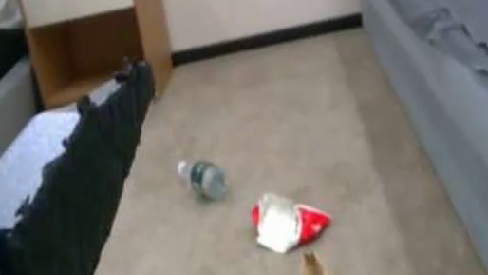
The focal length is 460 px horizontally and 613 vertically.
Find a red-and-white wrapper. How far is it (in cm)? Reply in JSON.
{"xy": [287, 225], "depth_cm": 94.1}
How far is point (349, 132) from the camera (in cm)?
127.7
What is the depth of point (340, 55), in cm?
176.2
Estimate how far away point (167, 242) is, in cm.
100.6
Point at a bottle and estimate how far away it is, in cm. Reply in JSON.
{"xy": [205, 177], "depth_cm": 108.7}
